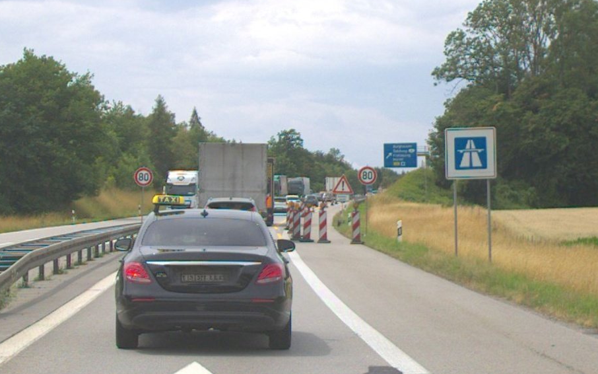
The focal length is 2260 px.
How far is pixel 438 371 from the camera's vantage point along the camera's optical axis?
21073 millimetres

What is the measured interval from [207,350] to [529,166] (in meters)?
33.4

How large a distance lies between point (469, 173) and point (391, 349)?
32.3 metres

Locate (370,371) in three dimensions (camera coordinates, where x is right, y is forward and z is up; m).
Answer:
(0.68, 21.47, -1.73)

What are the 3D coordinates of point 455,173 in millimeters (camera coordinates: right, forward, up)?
(3885, 56525, 339)

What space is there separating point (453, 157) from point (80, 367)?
35.7m

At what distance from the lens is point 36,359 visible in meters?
22.0

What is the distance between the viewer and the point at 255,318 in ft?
71.7

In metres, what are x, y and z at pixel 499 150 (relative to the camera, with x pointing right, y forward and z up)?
(5.00, 56.52, 0.90)

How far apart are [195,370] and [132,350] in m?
2.96

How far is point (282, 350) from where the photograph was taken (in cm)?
2399

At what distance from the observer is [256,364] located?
21.8 m

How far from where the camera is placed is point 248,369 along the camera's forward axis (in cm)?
2130

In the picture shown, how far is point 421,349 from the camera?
24.6 metres

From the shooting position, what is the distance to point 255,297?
2186 cm

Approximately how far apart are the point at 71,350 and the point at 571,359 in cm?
519

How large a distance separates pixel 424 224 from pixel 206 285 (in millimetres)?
47426

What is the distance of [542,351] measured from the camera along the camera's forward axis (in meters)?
24.6
